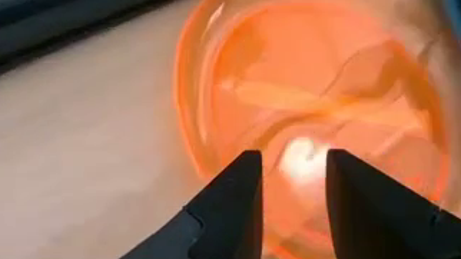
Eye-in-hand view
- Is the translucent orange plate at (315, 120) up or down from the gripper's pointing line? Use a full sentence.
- In the end effector's frame, pointing straight at the translucent orange plate at (315, 120) requires the gripper to move down.
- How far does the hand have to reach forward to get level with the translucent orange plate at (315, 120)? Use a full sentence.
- For the fingertips to be even with the translucent orange plate at (315, 120), the arm must advance 97mm.
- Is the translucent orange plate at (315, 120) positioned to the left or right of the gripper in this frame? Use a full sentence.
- To center on the translucent orange plate at (315, 120), the arm must translate right.
